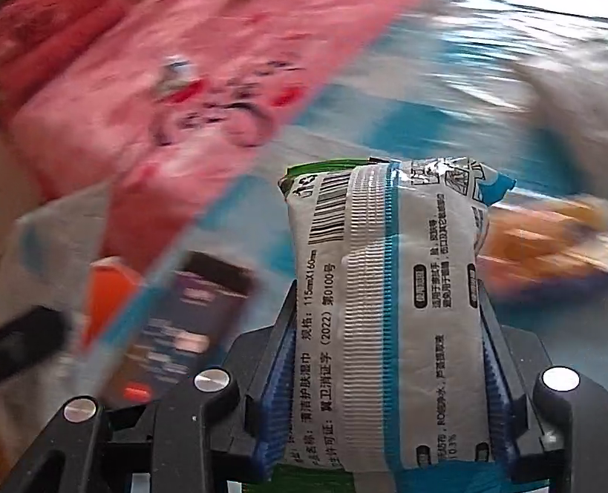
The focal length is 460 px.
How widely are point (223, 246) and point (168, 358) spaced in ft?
0.29

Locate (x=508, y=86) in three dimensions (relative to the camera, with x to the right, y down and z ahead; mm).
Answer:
(152, -119, 303)

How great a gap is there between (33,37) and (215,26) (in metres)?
0.90

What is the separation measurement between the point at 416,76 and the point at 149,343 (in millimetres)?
287

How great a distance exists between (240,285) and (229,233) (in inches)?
2.14

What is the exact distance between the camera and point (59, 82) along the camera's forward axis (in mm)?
1387

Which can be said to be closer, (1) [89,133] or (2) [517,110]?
(2) [517,110]

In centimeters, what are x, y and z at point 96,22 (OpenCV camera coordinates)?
(-85.7, -82.1, 151.4)

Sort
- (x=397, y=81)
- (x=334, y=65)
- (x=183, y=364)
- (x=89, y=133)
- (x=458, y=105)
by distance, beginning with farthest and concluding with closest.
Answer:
(x=89, y=133) → (x=334, y=65) → (x=397, y=81) → (x=458, y=105) → (x=183, y=364)

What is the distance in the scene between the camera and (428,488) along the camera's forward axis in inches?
3.65

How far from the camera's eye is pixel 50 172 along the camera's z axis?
1059 mm

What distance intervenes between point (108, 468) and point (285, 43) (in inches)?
31.19

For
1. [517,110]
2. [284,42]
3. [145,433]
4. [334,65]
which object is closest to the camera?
[145,433]

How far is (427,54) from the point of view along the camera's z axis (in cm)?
36.3

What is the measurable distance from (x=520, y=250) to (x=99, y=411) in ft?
0.65

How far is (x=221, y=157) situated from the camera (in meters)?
0.57

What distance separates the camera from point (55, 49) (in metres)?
1.43

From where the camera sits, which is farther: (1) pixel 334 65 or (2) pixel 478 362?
(1) pixel 334 65

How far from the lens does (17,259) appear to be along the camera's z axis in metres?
0.19

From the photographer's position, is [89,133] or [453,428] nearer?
[453,428]

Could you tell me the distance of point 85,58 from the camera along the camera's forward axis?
144.4 centimetres

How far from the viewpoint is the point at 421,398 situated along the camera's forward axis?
9.1 centimetres

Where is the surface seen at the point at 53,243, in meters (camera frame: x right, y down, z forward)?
(-0.109, 0.003, 0.177)
